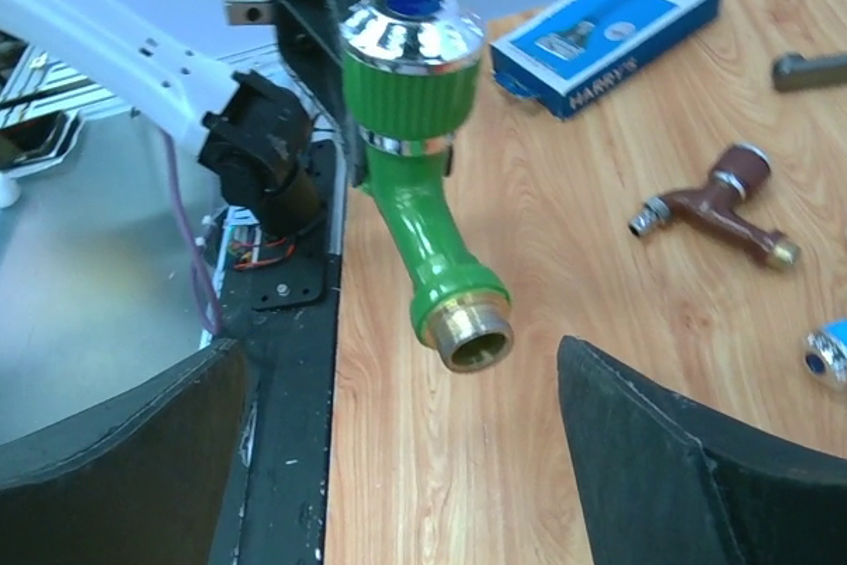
(1) If a depth cutoff kept only the closer of the brown faucet at (x=704, y=204) and the green faucet at (x=415, y=38), would the brown faucet at (x=704, y=204) be kept?
[a] yes [b] no
Solution: [b] no
(2) Suppose the green faucet at (x=415, y=38) leans over sideways onto the brown faucet at (x=704, y=204). Which side of the green faucet at (x=415, y=38) should be propped, right or left, camera's view?
[a] left [b] right
Solution: [b] right
(3) If the robot pushed the brown faucet at (x=704, y=204) sideways toward the green faucet at (x=415, y=38), would it push to the left or right, as seen by the camera?
[a] left [b] right
Solution: [a] left
